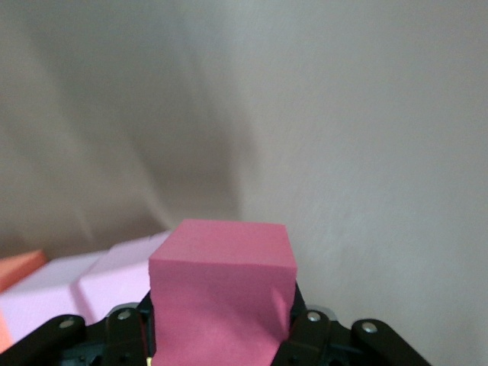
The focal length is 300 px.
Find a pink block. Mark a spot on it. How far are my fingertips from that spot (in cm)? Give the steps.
Where the fingertips would meet: pixel (227, 297), depth: about 16.4 cm
Pink block: pixel (223, 274), depth: about 11.8 cm
Forward = object depth - fingertip depth = 11.8 - 16.4 = -4.6 cm
Right of the fingertips: about 0.1 cm
Down from the fingertips: about -2.7 cm
Total distance = sqrt(forward^2 + right^2 + down^2) = sqrt((-4.6)^2 + 0.1^2 + (-2.7)^2) = 5.3 cm
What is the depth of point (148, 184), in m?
0.27
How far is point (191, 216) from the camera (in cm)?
27.2
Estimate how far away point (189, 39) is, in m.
0.24
